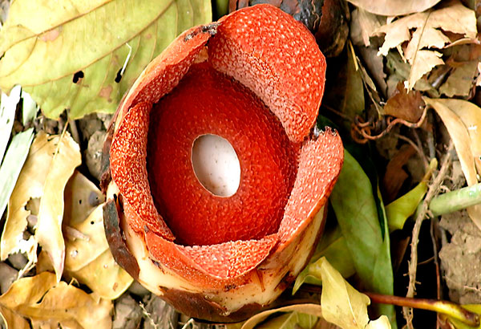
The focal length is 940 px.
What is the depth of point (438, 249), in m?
0.537
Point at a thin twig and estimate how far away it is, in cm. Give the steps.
Location: (417, 230)
Opposite edges: (407, 325), (450, 142)
Apparent size = √((450 - 407)² + (325 - 142)²) = 188 px
Physical size ≈ 10.4 cm
Depth = focal length · physical size / apparent size = 940 · 10.4 / 188 = 52.0 cm
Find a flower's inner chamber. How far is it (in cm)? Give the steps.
Location: (249, 146)
Opposite edges: (193, 66), (240, 239)
Apparent size = √((240 - 193)² + (239 - 66)²) = 179 px
Physical size ≈ 9.6 cm
Depth = focal length · physical size / apparent size = 940 · 9.6 / 179 = 50.4 cm
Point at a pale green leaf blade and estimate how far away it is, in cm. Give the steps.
Location: (364, 230)
Opposite edges: (345, 150), (393, 325)
Apparent size = √((393 - 345)² + (325 - 150)²) = 181 px
Physical size ≈ 10.3 cm
Depth = focal length · physical size / apparent size = 940 · 10.3 / 181 = 53.5 cm
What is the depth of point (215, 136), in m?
0.514
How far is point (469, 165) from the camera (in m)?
0.504
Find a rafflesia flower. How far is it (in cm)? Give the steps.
Location: (268, 144)
Opposite edges: (188, 315), (260, 5)
Apparent size = √((260 - 188)² + (315 - 5)²) = 318 px
Physical size ≈ 16.4 cm
Depth = focal length · physical size / apparent size = 940 · 16.4 / 318 = 48.5 cm
